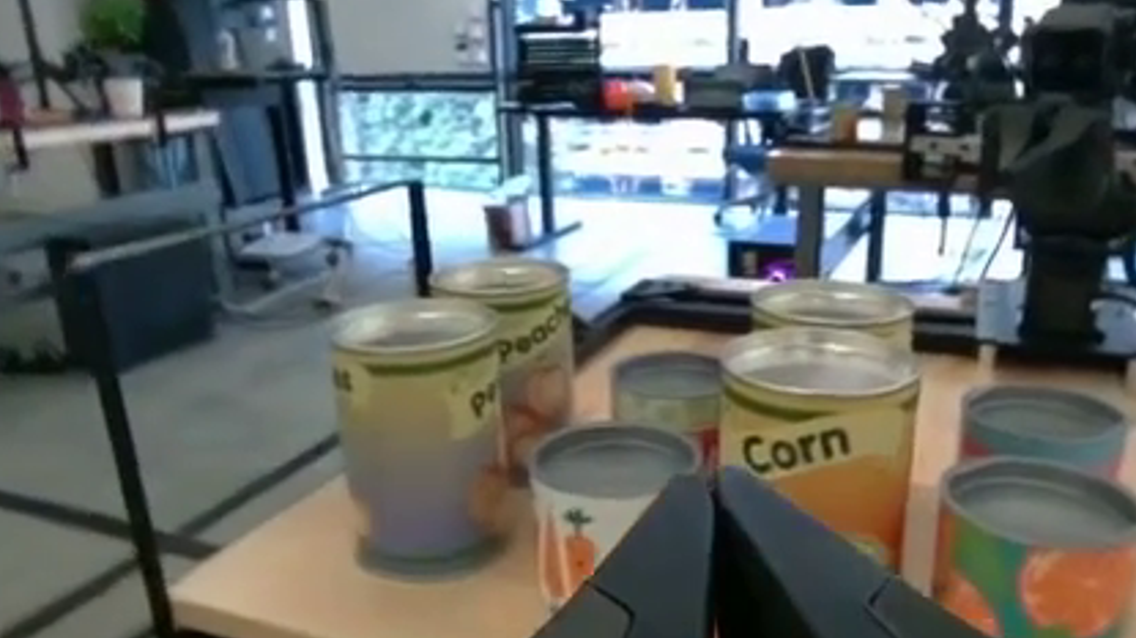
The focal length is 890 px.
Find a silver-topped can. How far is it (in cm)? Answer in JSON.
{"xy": [417, 362], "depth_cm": 32.4}
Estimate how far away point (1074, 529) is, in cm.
28.6
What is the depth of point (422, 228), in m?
0.494
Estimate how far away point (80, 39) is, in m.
3.651
